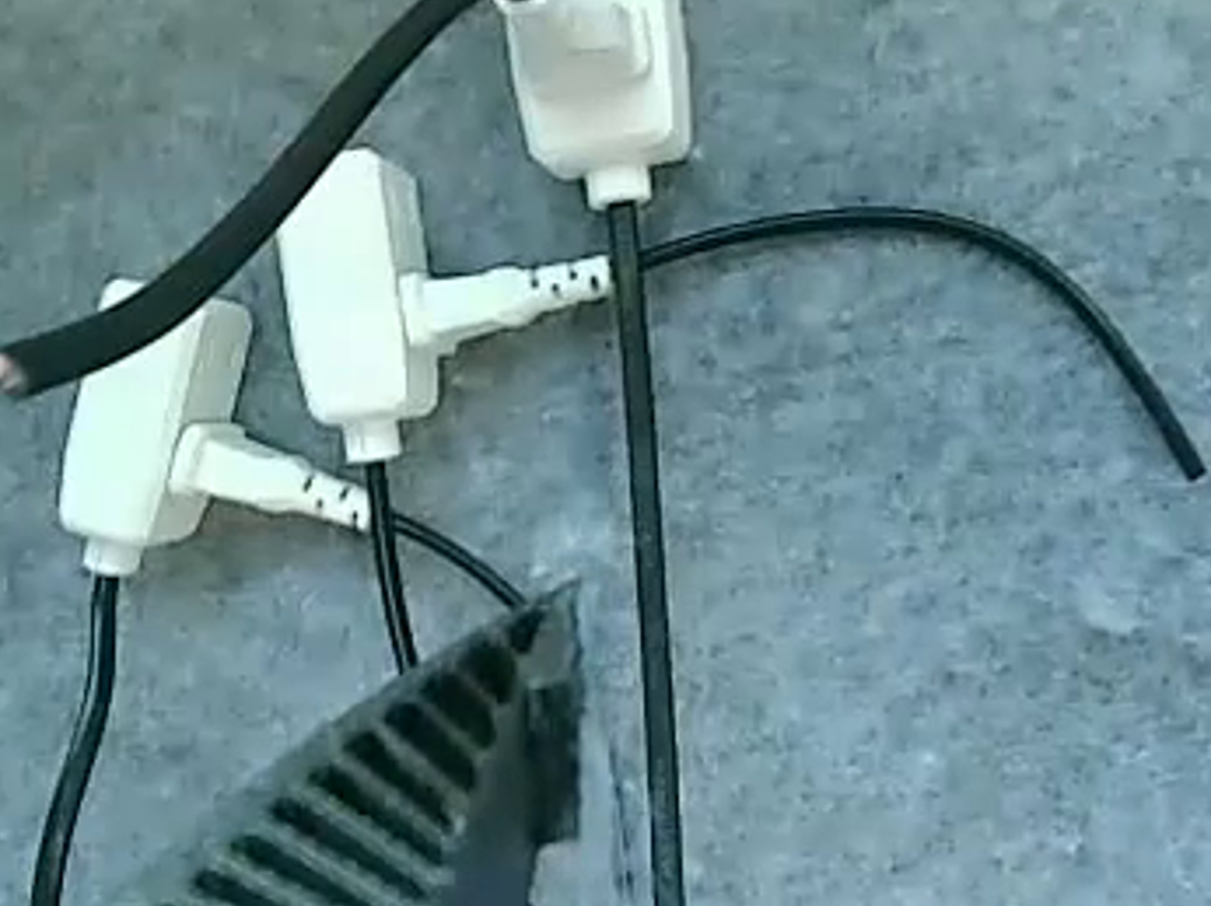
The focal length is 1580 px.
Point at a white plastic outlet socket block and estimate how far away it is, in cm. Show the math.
Position in the image: (600, 40)
Edges: (511, 58), (684, 32)
Size in pixels = √((684 - 511)² + (58 - 32)²) = 175 px
Physical size ≈ 3.2 cm
Depth = focal length · physical size / size in pixels = 1580 · 3.2 / 175 = 28.9 cm
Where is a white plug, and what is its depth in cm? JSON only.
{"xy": [372, 316], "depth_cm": 28.6}
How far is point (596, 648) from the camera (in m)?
0.31
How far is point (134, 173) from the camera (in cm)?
32.6
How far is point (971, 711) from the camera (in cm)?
28.9
